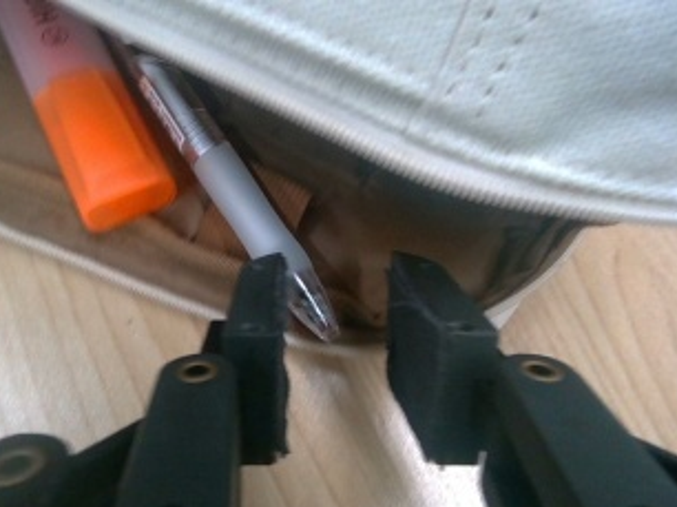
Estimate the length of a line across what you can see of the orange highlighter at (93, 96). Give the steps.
Actual span ≈ 2.3 cm
Edges: (41, 119), (122, 84)
Apparent span = √((122 - 41)² + (119 - 84)²) = 88 px
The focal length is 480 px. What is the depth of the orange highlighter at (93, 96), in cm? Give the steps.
Distance = focal length × actual span / apparent span = 480 × 2.3 / 88 = 12.5 cm
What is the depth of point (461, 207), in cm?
13.5
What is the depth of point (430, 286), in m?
0.09
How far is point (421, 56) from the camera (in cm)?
6.8
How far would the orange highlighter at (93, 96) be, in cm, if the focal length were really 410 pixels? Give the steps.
Distance = focal length × actual span / apparent span = 410 × 2.3 / 88 = 10.7 cm
